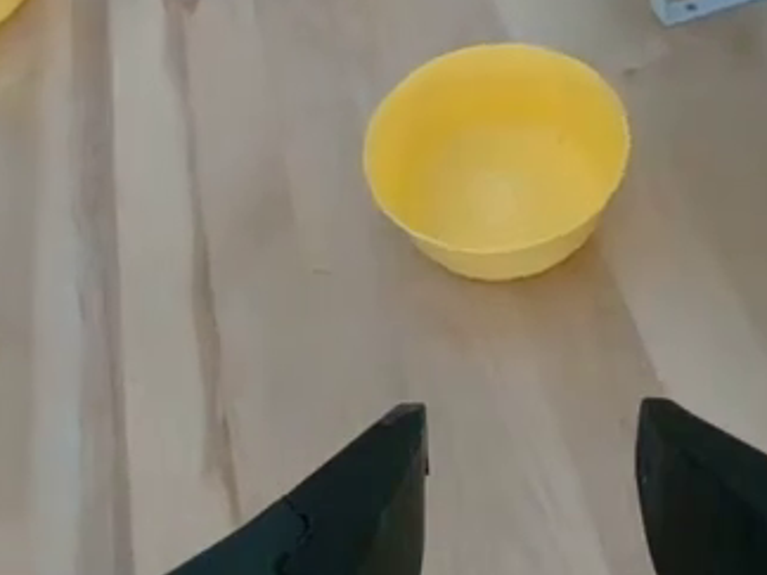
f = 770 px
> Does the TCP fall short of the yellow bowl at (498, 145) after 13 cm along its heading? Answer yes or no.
Yes.
